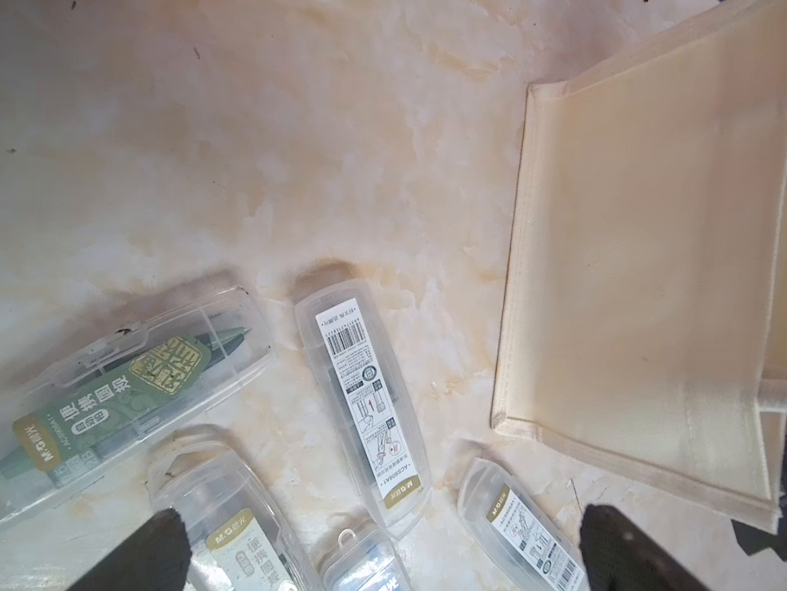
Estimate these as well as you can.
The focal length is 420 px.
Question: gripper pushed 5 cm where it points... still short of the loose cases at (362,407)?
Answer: yes

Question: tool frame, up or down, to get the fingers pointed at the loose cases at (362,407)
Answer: down

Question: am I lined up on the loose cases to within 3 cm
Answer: no

